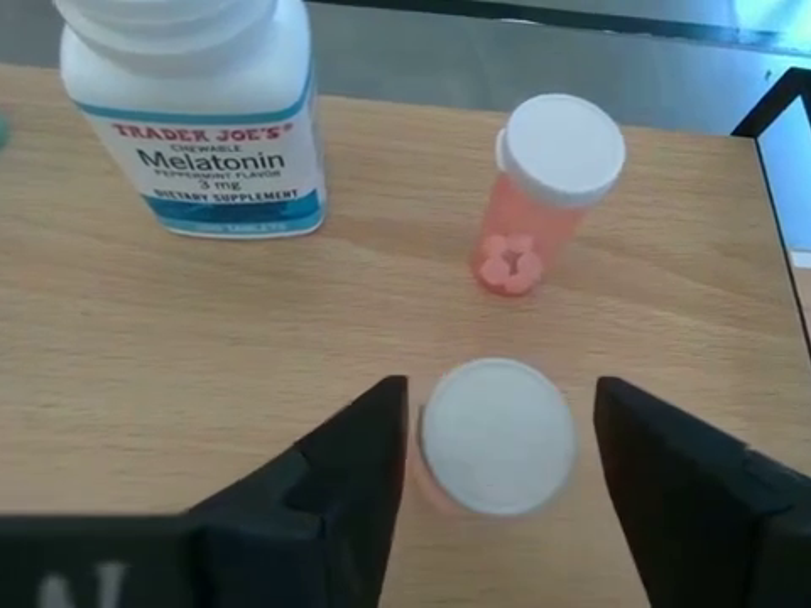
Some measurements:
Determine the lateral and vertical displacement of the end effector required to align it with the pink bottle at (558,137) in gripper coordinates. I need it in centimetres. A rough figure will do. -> 1 centimetre right and 5 centimetres up
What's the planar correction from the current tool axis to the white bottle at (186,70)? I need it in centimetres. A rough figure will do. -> 7 centimetres left and 6 centimetres up
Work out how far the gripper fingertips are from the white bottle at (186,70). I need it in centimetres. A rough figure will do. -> About 9 centimetres
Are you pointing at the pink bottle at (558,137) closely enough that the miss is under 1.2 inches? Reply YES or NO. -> NO
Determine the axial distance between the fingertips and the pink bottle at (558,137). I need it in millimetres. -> About 25 millimetres
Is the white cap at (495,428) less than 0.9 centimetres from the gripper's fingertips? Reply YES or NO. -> NO
